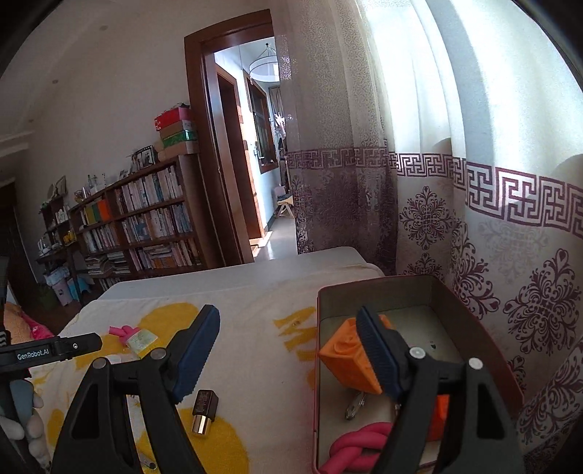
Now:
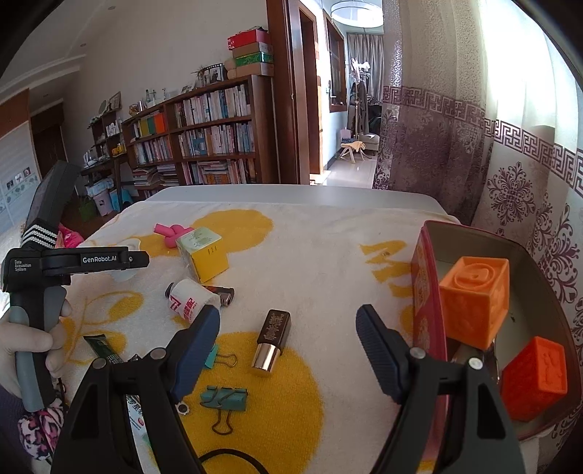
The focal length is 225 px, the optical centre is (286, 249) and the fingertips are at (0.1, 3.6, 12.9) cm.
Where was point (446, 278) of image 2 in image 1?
[327, 345]
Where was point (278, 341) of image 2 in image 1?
[206, 413]
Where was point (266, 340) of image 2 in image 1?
[198, 412]
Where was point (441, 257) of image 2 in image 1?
[345, 312]
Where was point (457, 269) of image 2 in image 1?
[340, 333]
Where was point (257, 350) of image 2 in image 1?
[193, 420]
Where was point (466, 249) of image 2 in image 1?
[369, 297]
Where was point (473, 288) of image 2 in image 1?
[345, 351]
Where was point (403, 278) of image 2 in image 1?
[310, 342]
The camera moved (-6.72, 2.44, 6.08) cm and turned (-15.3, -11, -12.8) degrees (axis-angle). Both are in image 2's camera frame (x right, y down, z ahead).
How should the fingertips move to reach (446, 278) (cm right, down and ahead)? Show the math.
Same point in image 1: (327, 345)
Lens distortion: too large to triangulate
Depth by eye: about 14.9 cm
Right of the camera: about 13.2 cm
Down from the camera: about 2.4 cm
From the fingertips = (right, down, depth) - fingertips = (13.2, 2.4, 14.9) - (0.1, 3.6, 12.9) = (13.1, -1.2, 2.0) cm
If I closed now, would that point be between the fingertips? no
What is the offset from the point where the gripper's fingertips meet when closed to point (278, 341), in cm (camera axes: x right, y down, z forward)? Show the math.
Same point in image 1: (206, 413)
Lens distortion: too large to triangulate
Depth by eye: about 16.4 cm
Right of the camera: about -0.6 cm
Down from the camera: about 7.2 cm
From the fingertips = (right, down, depth) - fingertips = (-0.6, 7.2, 16.4) - (0.1, 3.6, 12.9) = (-0.7, 3.6, 3.5) cm
If I closed now, would that point be between the fingertips? no
